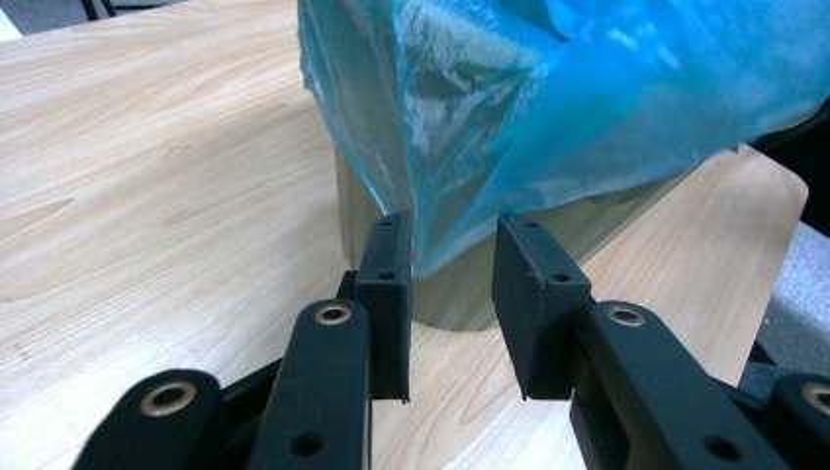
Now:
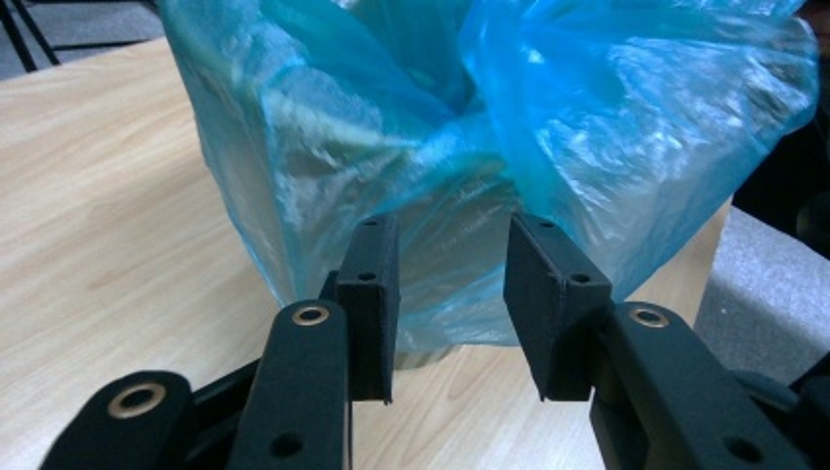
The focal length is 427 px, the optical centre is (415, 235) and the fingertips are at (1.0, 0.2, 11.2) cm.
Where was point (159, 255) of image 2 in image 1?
[230, 199]
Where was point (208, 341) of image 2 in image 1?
[275, 285]
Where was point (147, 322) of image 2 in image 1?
[218, 261]
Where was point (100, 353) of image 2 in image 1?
[174, 286]
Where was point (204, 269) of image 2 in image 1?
[272, 215]
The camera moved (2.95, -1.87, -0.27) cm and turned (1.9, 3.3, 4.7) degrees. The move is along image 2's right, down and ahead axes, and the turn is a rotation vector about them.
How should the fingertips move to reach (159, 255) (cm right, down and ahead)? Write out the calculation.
Match in image 1: (230, 199)
Lens distortion: small
With the camera's turn undone = (230, 199) rotated by (-1.9, -3.3, -4.7) degrees = (199, 229)
Parallax in x = 199 - 159 = 40 px
Pixels from centre = 199 - 415 = -216 px
Depth = (focal length * move right - pixels from centre * move ahead) / parallax = (427 * 2.95 - (-216) * (-0.27)) / 40 = (1259.65 - 58.32) / 40 = 1201.33 / 40 = 30.0 cm
Right of the camera = (x - centre x) * depth / focal length = (159 - 415) * 30.0 / 427 = -18.0 cm
Down from the camera = (y - centre y) * depth / focal length = (255 - 235) * 30.0 / 427 = 1.4 cm
From the fingertips = (right, down, depth) - fingertips = (-18.0, 1.4, 30.0) - (1.0, 0.2, 11.2) = (-19.0, 1.2, 18.8) cm
Would the fingertips close on that exact spot? no
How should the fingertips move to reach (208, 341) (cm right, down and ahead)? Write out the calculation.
Match in image 1: (275, 285)
Lens distortion: small
With the camera's turn undone = (275, 285) rotated by (-1.9, -3.3, -4.7) degrees = (252, 313)
Parallax in x = 252 - 208 = 44 px
Pixels from centre = 252 - 415 = -163 px
Depth = (focal length * move right - pixels from centre * move ahead) / parallax = (427 * 2.95 - (-163) * (-0.27)) / 44 = (1259.65 - 44.01) / 44 = 1215.64 / 44 = 27.6 cm
Right of the camera = (x - centre x) * depth / focal length = (208 - 415) * 27.6 / 427 = -13.4 cm
Down from the camera = (y - centre y) * depth / focal length = (341 - 235) * 27.6 / 427 = 6.9 cm
From the fingertips = (right, down, depth) - fingertips = (-13.4, 6.9, 27.6) - (1.0, 0.2, 11.2) = (-14.4, 6.7, 16.4) cm
Would the fingertips close on that exact spot? no
